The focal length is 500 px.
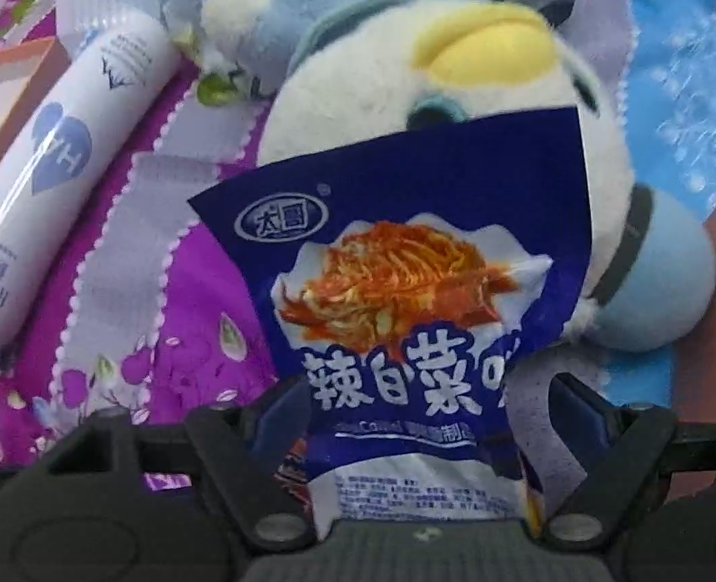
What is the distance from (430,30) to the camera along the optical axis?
13.8 centimetres

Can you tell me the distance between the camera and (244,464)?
0.08 meters

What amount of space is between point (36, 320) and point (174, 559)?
243 millimetres

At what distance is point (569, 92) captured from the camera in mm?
138

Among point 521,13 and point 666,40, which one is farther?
point 666,40

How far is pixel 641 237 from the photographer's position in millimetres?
150

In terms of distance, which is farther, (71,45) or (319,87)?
(71,45)

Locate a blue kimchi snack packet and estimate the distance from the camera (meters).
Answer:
(415,284), 0.126 meters

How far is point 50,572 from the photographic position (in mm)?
45

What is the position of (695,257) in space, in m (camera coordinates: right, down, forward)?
(0.121, -0.011, 0.152)

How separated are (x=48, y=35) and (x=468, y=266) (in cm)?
46.0

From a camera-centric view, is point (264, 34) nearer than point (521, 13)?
No

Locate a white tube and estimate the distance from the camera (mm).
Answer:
(36, 203), 221 mm

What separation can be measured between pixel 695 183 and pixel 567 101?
126 millimetres

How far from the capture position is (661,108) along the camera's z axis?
0.736ft

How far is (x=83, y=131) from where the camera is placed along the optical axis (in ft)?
0.77

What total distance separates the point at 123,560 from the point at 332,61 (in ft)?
0.49

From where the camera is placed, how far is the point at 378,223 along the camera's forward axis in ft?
0.41

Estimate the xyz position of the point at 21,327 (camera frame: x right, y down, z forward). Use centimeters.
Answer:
(-19.0, 2.3, 23.5)
